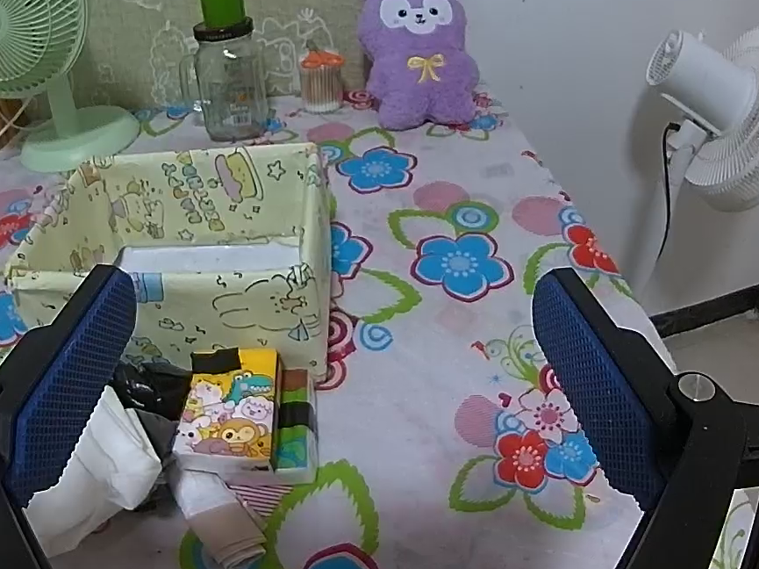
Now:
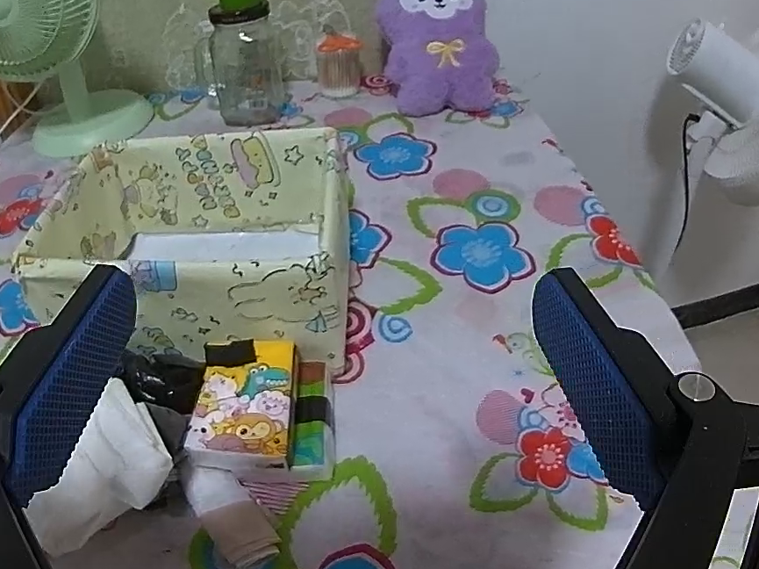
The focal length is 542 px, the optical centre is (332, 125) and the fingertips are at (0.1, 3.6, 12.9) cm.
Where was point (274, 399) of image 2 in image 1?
[258, 405]
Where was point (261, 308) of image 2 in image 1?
[245, 317]
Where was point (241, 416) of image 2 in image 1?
[227, 421]
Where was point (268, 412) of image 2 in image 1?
[252, 417]
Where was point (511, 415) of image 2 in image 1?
[489, 419]
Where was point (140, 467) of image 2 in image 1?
[131, 470]
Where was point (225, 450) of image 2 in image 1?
[212, 453]
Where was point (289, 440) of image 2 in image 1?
[273, 444]
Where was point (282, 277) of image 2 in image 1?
[264, 287]
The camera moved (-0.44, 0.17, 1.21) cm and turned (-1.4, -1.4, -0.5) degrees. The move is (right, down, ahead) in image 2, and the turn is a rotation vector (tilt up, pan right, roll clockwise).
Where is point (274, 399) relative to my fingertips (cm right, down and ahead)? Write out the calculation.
Match in image 1: (258, 405)
Lens distortion: too large to triangulate
Depth by eye ~ 24.6 cm
Right of the camera ~ -2.9 cm
Down from the camera ~ 13.8 cm
From the fingertips = (right, down, depth) - fingertips = (-2.9, 13.8, 24.6) - (0.1, 3.6, 12.9) = (-3.0, 10.2, 11.7) cm
Between the fingers? no
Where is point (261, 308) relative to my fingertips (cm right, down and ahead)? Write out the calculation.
Match in image 1: (245, 317)
Lens distortion: small
Without the rotation = (245, 317) rotated by (1.4, 1.4, 0.5) degrees = (258, 301)
Disparity in y = 301 - 308 = -7 px, too small to triangulate
Depth by eye ~ 27.7 cm
Right of the camera ~ -3.8 cm
Down from the camera ~ 9.8 cm
From the fingertips = (right, down, depth) - fingertips = (-3.8, 9.8, 27.7) - (0.1, 3.6, 12.9) = (-3.9, 6.2, 14.8) cm
Between the fingers? no
